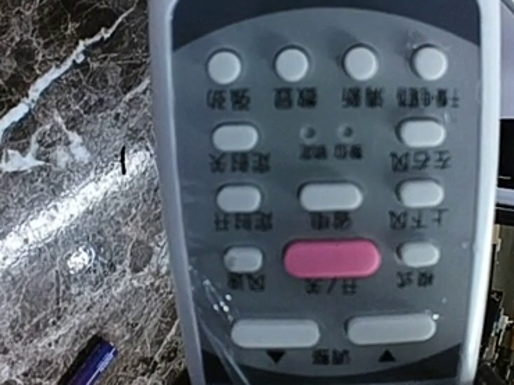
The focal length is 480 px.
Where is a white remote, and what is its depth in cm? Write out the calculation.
Pixel: (325, 15)
Edges: (157, 142), (496, 142)
Size in the image = 496 − 157 = 339 px
Actual size ≈ 5.2 cm
Depth = focal length × actual size ÷ size in the image = 480 × 5.2 ÷ 339 = 7.4 cm
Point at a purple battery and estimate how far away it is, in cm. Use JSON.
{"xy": [93, 364], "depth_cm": 18.8}
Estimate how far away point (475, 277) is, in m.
0.073
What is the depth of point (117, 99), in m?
0.203
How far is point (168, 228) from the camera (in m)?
0.071
